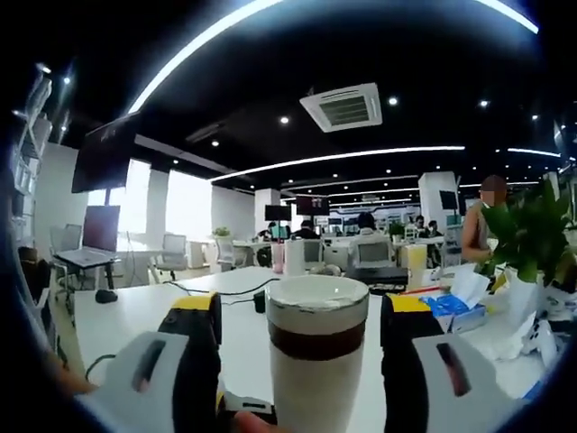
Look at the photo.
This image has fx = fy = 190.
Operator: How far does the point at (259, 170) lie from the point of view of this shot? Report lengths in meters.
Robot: 5.222 meters
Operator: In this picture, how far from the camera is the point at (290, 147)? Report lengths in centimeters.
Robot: 419.6 centimeters
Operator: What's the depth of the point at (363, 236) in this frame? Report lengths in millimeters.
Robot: 2090 millimeters
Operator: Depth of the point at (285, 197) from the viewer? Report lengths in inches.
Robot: 241.5 inches
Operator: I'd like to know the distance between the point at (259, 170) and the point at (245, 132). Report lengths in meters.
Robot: 1.799 meters
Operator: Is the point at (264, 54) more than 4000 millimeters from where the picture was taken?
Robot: No
